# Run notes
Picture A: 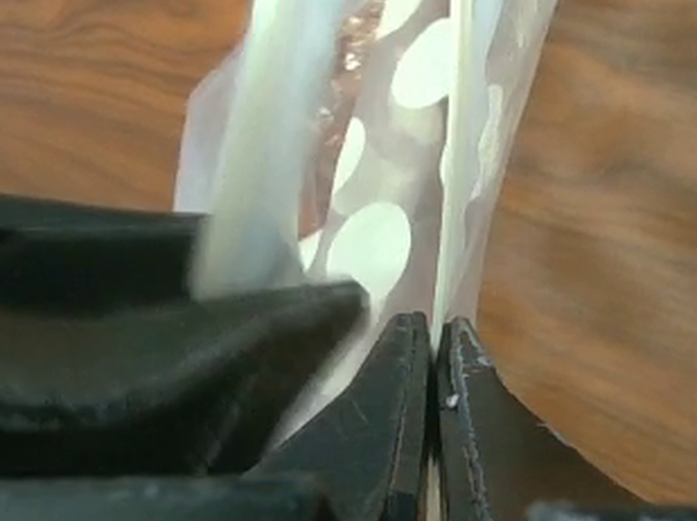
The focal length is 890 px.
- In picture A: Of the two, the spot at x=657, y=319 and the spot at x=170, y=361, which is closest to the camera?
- The spot at x=170, y=361.
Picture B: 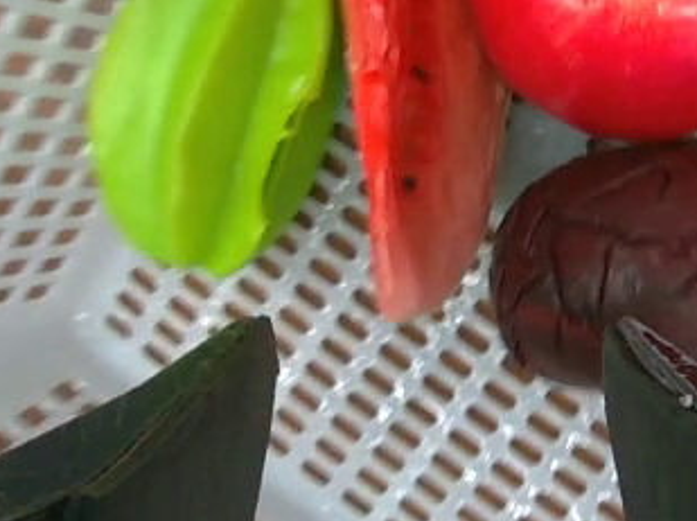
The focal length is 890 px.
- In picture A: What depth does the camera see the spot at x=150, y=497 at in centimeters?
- 3.5 centimeters.
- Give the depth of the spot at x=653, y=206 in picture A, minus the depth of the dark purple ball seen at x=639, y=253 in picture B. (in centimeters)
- 9.9 centimeters.
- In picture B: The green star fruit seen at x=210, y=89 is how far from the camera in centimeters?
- 20.9 centimeters.
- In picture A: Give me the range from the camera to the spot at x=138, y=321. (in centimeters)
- 13.2 centimeters.
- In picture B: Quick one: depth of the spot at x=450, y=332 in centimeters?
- 25.9 centimeters.
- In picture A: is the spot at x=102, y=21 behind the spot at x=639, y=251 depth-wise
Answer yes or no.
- Yes.
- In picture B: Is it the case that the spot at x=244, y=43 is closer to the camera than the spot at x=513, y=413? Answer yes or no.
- Yes.
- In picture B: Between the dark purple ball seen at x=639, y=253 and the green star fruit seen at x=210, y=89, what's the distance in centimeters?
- 10.4 centimeters.
